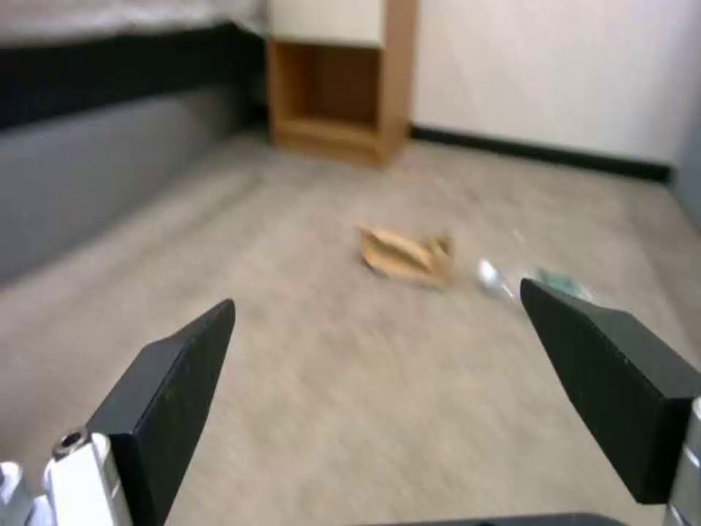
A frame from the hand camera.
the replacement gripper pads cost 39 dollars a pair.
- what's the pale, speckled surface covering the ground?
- beige carpet
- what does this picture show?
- a blurry view of a carpeted room with a few small items lying on the floor, seen between two dark gripper fingers.
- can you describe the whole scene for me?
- it's a carpeted room with a wooden cabinet by the back wall and what looks like the edge of a bed on the left. a crumpled brown thing and a couple of small white and greenish items are lying on the floor. black gripper fingers stick in from both sides.
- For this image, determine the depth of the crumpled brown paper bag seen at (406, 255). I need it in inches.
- Depth: 26.5in.
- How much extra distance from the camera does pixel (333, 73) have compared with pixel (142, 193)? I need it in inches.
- Close to 18.8in.
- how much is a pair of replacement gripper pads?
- a pair costs 39 dollars.
